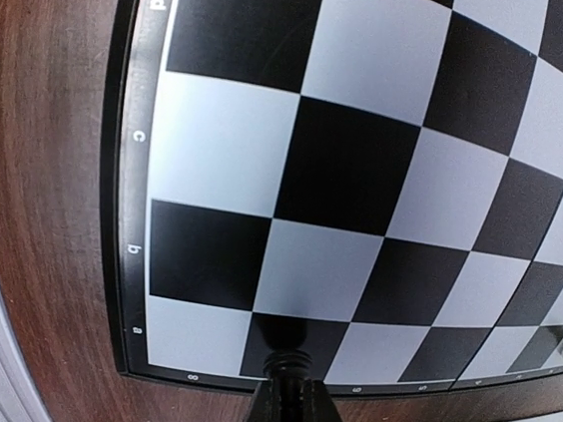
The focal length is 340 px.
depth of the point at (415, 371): 117mm
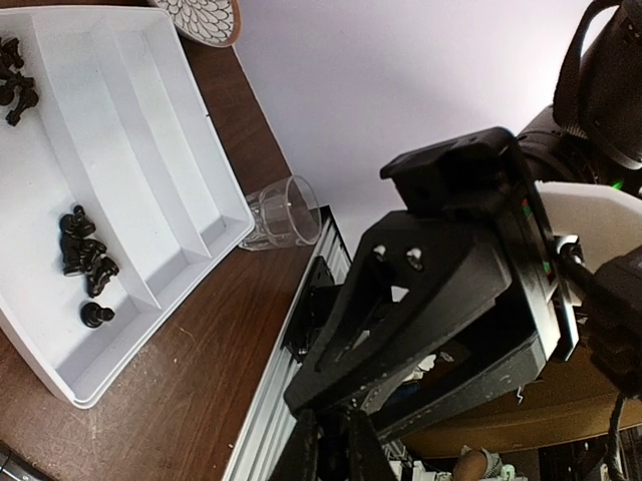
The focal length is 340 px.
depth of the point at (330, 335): 113mm
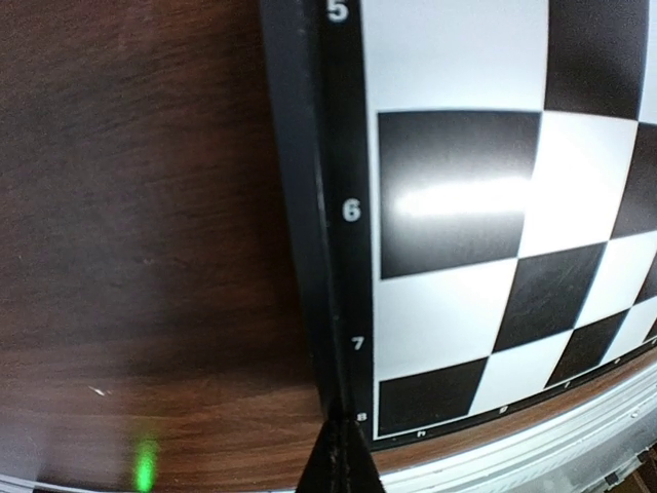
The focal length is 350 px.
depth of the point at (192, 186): 65mm
